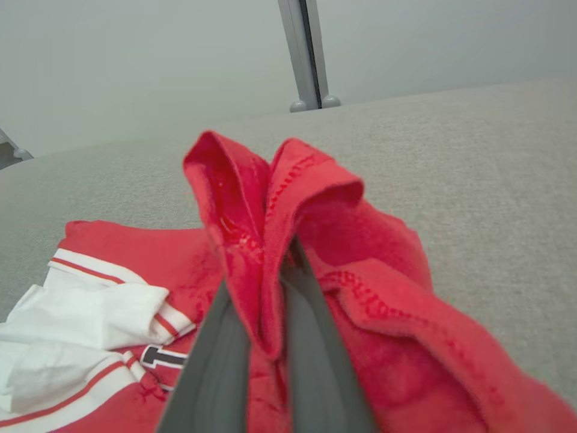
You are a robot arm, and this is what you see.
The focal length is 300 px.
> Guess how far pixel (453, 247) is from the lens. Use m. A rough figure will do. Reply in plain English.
Measured from the camera, pixel (453, 247) is 0.18 m away.
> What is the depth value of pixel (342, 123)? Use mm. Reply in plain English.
In this image, the depth of pixel (342, 123) is roughly 315 mm.
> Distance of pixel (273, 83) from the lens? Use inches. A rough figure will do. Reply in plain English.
From the lens, pixel (273, 83) is about 24 in away.
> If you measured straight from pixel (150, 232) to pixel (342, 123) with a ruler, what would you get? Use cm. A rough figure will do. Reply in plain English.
Measured point to point, pixel (150, 232) and pixel (342, 123) are 22 cm apart.
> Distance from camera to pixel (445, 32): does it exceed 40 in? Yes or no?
No.
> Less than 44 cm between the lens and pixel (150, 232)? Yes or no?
Yes.
